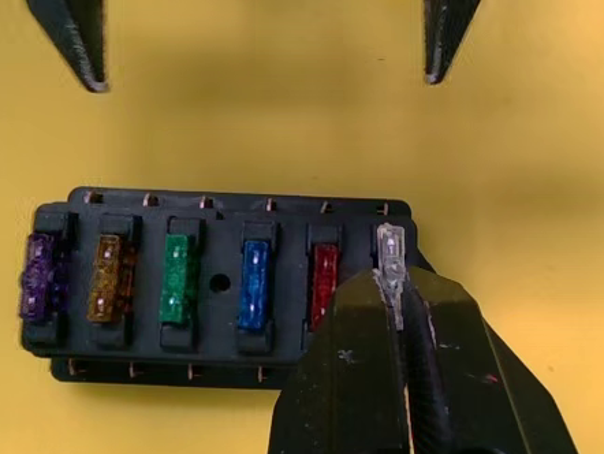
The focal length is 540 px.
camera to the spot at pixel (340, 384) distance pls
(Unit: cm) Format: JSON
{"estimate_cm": 6.4}
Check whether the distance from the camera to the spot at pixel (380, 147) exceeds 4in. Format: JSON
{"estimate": true}
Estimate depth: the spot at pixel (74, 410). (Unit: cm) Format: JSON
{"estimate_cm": 14.4}
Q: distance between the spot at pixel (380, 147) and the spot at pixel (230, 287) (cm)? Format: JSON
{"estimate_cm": 6.2}
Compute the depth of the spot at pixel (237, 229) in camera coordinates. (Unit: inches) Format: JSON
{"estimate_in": 5.1}
